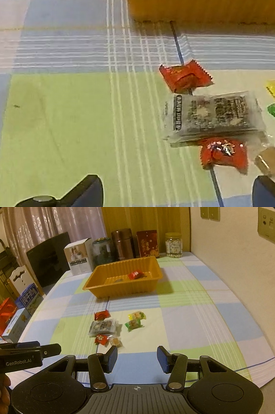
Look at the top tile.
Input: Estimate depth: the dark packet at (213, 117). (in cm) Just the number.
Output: 30.1
